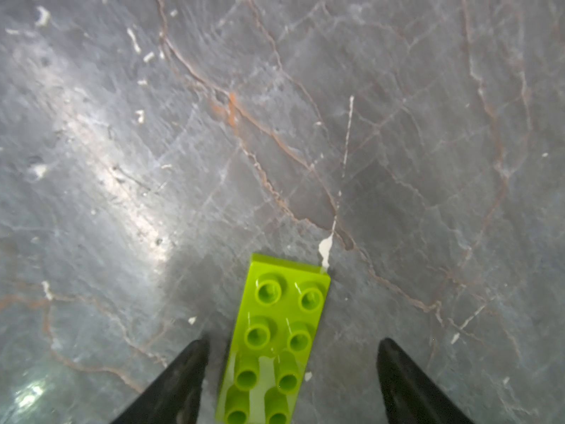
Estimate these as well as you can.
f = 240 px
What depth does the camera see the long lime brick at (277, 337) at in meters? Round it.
Approximately 0.09 m
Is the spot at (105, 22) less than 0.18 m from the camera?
Yes
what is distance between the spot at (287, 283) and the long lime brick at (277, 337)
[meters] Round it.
Approximately 0.02 m
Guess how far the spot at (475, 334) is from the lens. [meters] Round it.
Approximately 0.12 m
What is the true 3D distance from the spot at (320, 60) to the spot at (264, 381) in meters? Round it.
Approximately 0.12 m
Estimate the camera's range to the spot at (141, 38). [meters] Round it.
Approximately 0.08 m
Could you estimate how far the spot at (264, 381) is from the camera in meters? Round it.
Approximately 0.09 m
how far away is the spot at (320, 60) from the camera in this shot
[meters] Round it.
Approximately 0.09 m
